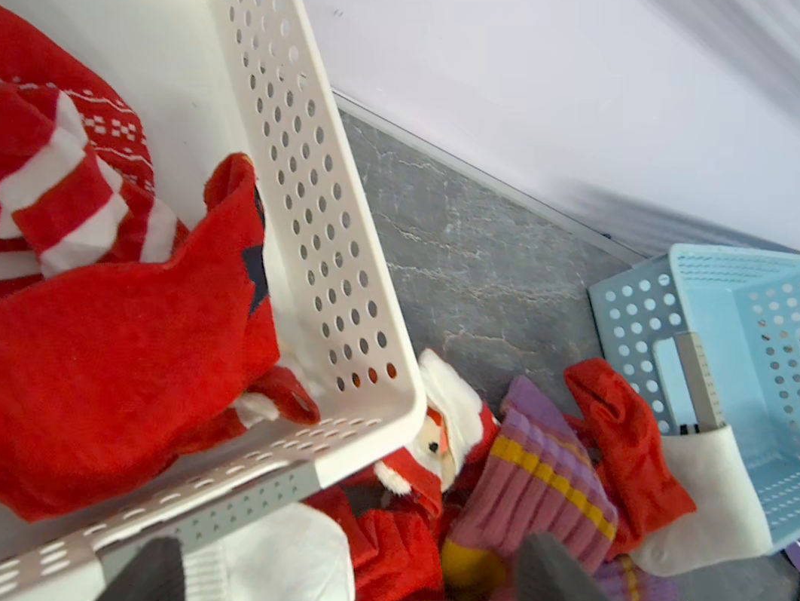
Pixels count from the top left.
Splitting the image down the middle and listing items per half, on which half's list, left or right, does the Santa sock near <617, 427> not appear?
Left.
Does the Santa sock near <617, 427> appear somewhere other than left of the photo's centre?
Yes.
